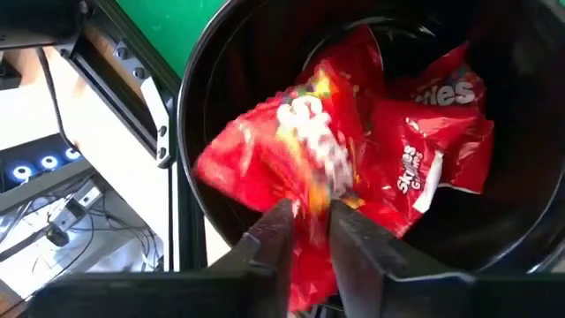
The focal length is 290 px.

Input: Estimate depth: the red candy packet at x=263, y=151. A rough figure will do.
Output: 11 centimeters
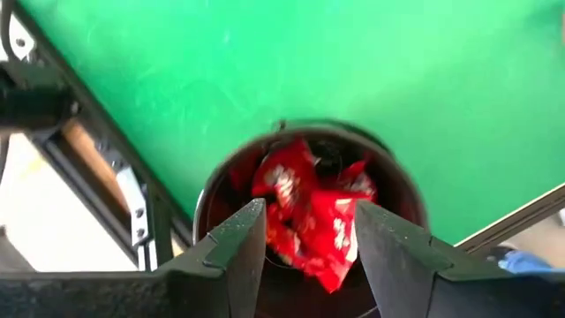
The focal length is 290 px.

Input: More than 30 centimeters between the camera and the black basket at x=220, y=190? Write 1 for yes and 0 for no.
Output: 0
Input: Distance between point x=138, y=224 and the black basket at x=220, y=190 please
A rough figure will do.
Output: 11 centimeters
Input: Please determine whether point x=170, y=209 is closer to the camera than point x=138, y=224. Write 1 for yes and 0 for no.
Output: 0
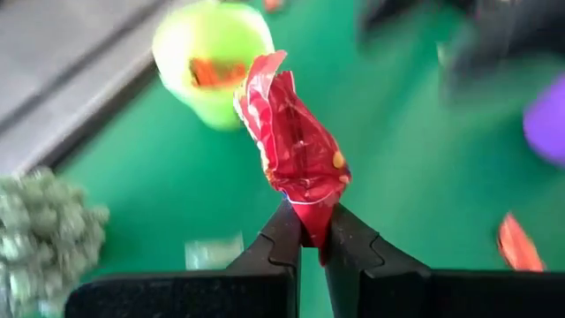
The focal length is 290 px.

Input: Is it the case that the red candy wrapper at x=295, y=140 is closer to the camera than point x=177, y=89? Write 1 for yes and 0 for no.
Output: 1
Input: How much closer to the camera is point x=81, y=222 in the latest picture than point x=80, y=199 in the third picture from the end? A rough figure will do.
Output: 124 centimeters
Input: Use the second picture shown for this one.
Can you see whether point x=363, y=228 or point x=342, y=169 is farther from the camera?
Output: Point x=342, y=169
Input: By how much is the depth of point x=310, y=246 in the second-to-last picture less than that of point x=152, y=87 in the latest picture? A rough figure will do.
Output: 23 centimeters
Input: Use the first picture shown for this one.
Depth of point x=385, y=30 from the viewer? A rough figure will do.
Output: 17 centimeters
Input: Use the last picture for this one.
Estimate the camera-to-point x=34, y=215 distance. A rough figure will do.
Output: 27 centimeters
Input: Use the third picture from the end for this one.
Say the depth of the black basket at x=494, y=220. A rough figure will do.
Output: 11 centimeters
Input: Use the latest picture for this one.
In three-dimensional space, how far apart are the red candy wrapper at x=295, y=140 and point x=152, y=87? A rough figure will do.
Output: 46 centimeters
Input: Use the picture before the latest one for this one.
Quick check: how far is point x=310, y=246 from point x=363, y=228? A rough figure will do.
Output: 16 centimeters
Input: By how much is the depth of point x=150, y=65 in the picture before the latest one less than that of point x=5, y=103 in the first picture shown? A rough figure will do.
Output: 7 centimeters
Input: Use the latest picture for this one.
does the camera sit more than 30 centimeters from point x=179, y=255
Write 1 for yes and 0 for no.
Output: 1
